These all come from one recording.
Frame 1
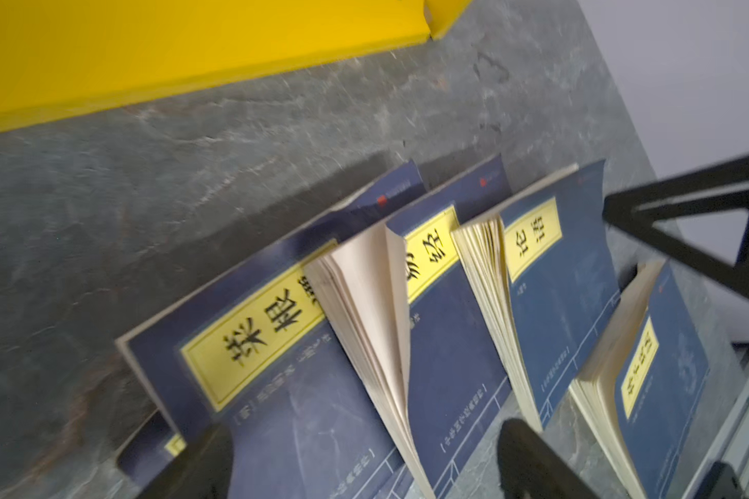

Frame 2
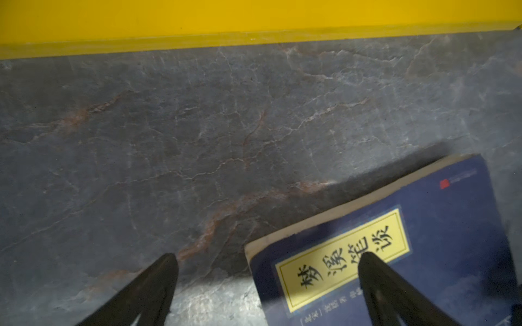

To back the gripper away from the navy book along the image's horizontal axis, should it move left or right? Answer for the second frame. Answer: left
